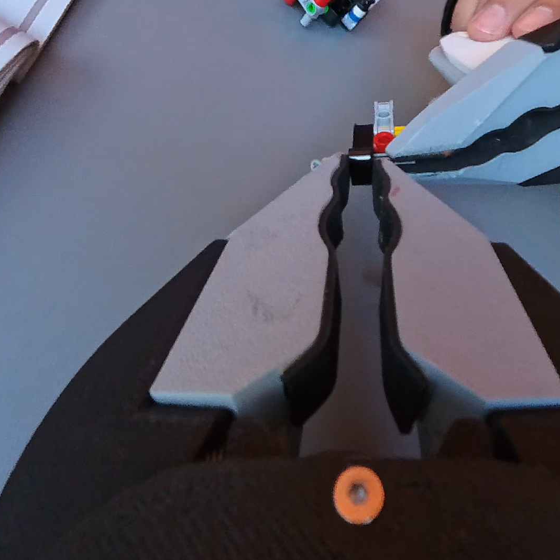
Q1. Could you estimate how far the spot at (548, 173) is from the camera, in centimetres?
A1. 16.8 centimetres, roughly.

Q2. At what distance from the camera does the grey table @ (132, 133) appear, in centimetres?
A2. The grey table @ (132, 133) sits about 15.9 centimetres away.

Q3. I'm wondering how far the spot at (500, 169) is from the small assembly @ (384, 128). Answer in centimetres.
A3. About 5.0 centimetres apart.

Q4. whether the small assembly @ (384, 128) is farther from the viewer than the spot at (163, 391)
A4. yes

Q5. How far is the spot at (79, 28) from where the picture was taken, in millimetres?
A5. Depth: 158 millimetres.

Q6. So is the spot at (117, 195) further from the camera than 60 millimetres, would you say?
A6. yes

